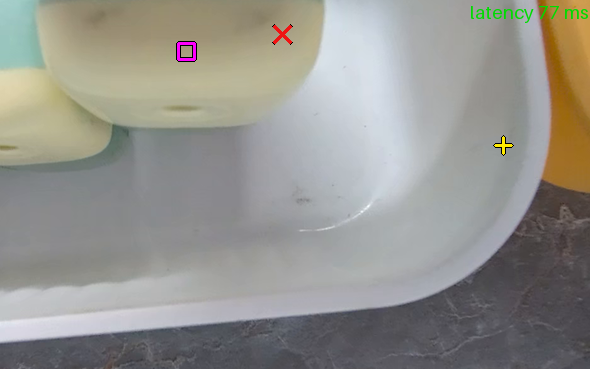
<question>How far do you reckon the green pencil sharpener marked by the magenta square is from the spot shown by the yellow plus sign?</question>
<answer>0.096 m</answer>
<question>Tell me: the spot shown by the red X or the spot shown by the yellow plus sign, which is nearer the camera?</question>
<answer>the spot shown by the red X</answer>
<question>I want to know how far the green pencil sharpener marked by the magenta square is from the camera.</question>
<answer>0.074 m</answer>
